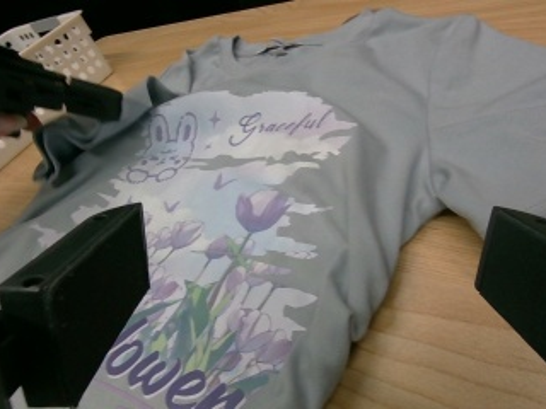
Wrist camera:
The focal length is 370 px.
[request] Point <459, 162> or point <243, 21>, farther from camera?
[reply] It's point <243, 21>.
[request] Point <406, 190> or point <529, 84>, farther from camera?
[reply] It's point <529, 84>.
[request] Point <52, 275> or point <251, 309>, farther from camera?
[reply] It's point <251, 309>.
[request] How far off is point <253, 362> from whoever took this picture (centimetres)?
[reply] 16.6 cm, roughly.
